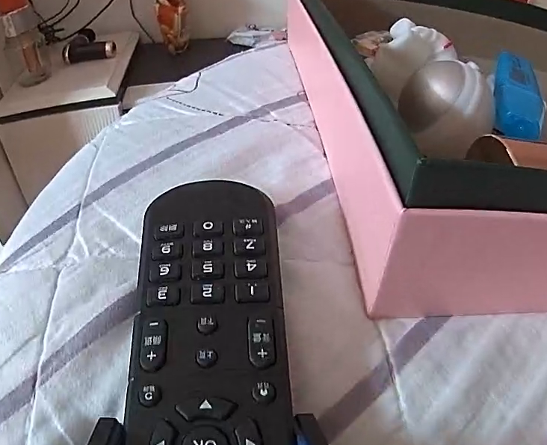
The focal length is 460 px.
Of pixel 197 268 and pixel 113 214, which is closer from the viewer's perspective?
pixel 197 268

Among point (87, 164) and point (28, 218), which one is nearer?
point (28, 218)

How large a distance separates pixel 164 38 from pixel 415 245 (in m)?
1.126

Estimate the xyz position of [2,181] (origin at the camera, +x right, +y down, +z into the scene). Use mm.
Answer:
(-611, -118, 928)

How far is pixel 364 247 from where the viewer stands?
0.152m

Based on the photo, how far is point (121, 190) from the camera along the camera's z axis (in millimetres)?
185

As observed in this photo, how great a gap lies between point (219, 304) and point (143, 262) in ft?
0.098

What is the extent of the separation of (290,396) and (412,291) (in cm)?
5.3

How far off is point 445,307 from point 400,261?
30mm

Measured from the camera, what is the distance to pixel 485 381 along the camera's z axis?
0.127 m

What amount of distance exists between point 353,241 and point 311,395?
6.2cm

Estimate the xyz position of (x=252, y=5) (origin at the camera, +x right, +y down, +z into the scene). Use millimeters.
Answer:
(-35, -597, 1164)

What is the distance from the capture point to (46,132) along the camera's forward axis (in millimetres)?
917

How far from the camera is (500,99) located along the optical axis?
0.187 m

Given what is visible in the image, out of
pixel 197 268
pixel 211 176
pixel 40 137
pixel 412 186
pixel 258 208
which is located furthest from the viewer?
pixel 40 137

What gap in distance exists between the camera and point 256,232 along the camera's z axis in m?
0.151

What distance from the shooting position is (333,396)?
122 mm

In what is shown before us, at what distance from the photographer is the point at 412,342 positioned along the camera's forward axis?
5.41 inches

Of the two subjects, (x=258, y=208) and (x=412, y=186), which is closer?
(x=412, y=186)

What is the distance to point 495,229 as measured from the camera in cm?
12.2

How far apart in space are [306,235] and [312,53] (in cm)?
11.1

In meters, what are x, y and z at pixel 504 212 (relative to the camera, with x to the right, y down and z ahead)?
(0.065, -0.005, 0.118)

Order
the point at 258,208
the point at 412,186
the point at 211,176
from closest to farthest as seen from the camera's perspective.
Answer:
1. the point at 412,186
2. the point at 258,208
3. the point at 211,176
